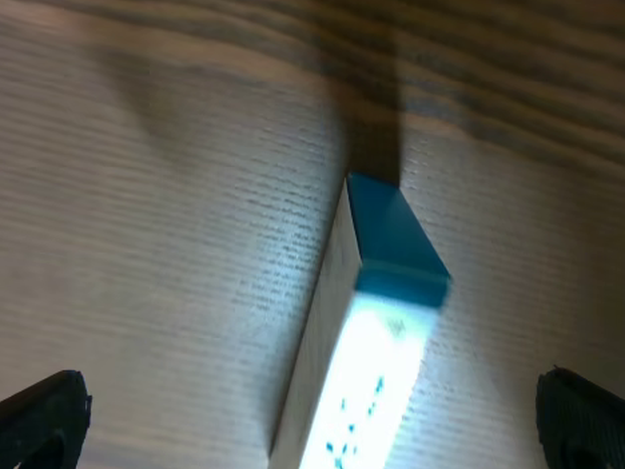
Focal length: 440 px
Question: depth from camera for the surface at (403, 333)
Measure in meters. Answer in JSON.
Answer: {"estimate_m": 0.097}

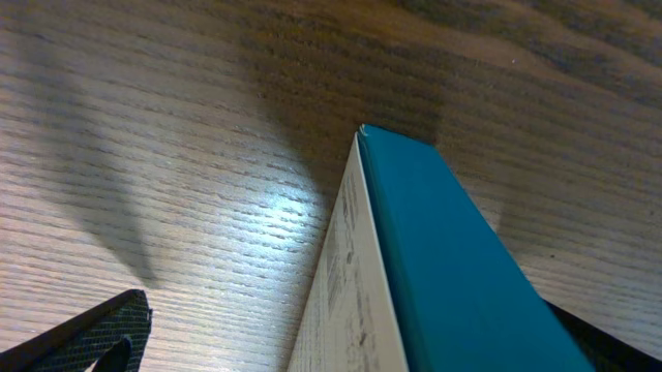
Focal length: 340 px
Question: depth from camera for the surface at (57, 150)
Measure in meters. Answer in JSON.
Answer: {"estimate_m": 0.084}

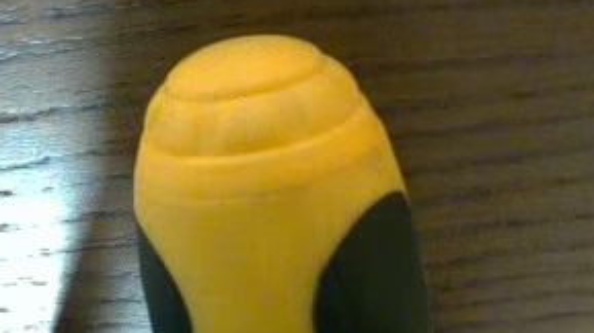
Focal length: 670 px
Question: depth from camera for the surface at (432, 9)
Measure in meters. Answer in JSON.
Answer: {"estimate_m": 0.082}

